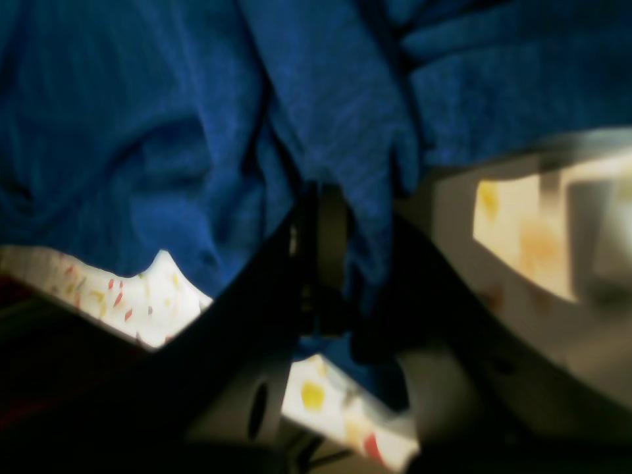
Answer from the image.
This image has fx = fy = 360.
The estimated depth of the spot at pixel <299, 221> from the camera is 0.09 metres.
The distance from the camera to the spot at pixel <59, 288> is 0.38 metres.
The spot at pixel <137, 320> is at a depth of 0.27 metres.
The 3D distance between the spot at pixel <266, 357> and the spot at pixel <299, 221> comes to 0.04 metres.
